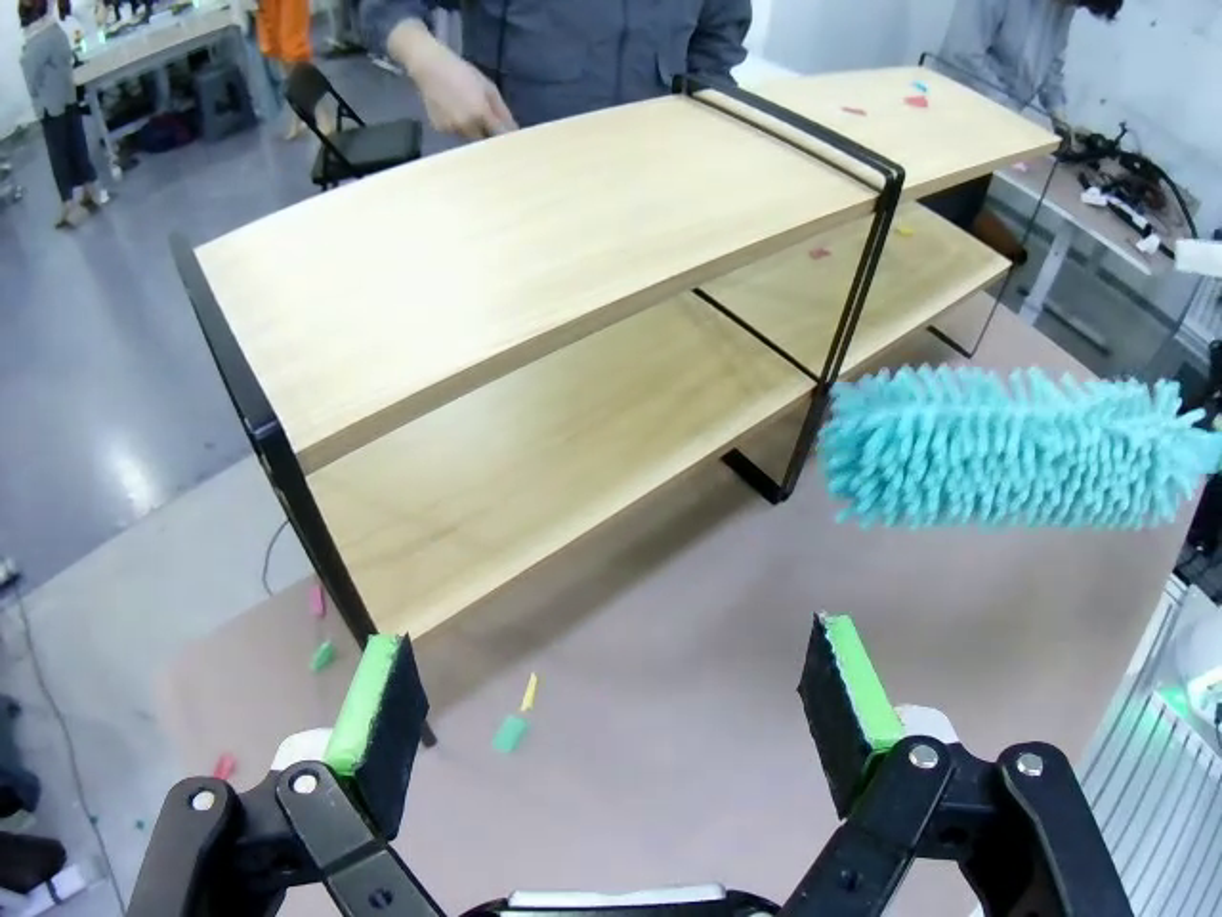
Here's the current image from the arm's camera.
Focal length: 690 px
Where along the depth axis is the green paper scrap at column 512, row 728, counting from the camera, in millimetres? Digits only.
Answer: 518
